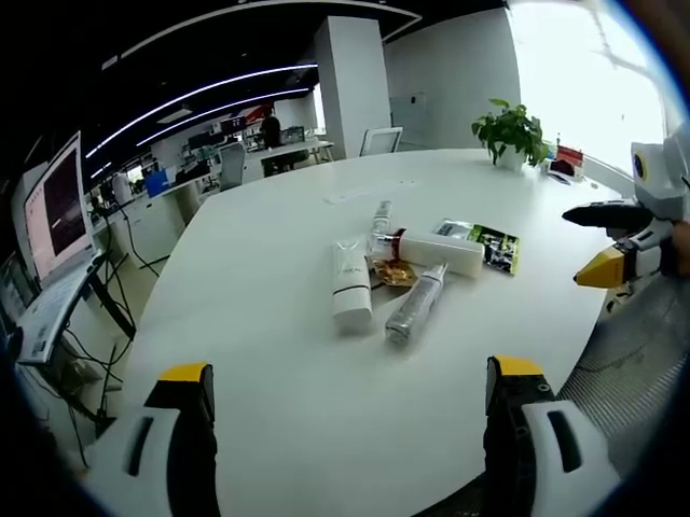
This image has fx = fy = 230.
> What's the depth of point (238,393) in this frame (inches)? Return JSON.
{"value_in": 7.0}
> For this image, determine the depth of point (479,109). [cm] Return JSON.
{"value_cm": 195.9}
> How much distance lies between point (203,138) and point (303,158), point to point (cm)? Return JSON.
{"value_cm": 308.5}
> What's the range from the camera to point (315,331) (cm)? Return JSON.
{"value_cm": 24.2}
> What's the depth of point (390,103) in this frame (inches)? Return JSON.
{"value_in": 125.3}
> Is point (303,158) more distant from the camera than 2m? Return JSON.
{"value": true}
